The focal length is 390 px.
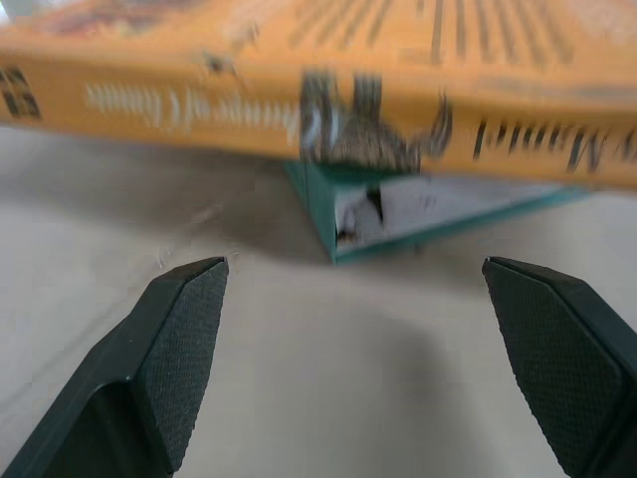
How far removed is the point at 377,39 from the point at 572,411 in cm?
10.4

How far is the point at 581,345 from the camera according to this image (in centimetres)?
6.5

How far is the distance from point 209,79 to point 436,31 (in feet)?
0.237

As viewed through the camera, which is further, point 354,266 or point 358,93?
point 354,266

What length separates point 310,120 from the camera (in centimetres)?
10.4

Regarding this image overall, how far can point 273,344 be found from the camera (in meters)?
0.105

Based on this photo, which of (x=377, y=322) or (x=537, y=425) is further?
(x=377, y=322)

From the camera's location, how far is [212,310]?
0.090 m

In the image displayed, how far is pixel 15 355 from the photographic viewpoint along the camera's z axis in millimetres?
105

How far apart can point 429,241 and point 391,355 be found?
0.142ft

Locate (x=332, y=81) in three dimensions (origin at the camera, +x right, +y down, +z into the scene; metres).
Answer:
(0.004, -0.038, 0.094)

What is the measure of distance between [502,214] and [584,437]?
90mm

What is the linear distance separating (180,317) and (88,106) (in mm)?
89

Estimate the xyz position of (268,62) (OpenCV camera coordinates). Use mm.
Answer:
(-12, -45, 98)

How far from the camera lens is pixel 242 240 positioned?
0.133 metres

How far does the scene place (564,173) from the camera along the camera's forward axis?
9.6 cm

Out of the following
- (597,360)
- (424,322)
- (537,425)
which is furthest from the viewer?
(424,322)

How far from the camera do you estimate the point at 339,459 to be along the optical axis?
8.6 cm

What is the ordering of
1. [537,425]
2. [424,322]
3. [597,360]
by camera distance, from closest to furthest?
[597,360], [537,425], [424,322]

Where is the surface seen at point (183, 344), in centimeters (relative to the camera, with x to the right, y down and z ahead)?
(-2.5, 1.9, 7.1)

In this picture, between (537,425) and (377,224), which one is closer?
(537,425)

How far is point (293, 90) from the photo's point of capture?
0.097 metres

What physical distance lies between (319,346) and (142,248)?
7.0 centimetres
